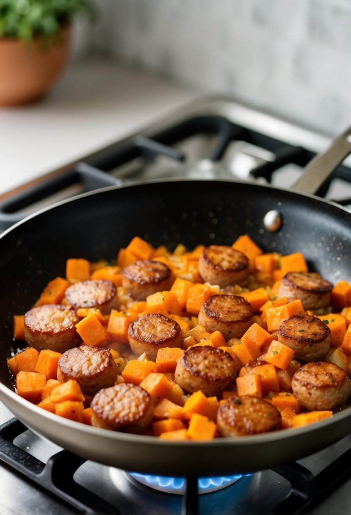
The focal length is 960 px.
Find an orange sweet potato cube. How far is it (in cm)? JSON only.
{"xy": [92, 331], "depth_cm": 63.8}
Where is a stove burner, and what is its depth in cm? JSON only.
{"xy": [181, 483], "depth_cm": 58.4}
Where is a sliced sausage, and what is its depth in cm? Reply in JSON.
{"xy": [205, 370], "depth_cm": 57.9}
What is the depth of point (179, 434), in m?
0.549
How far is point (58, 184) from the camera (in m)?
0.807
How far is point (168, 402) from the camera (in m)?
0.572
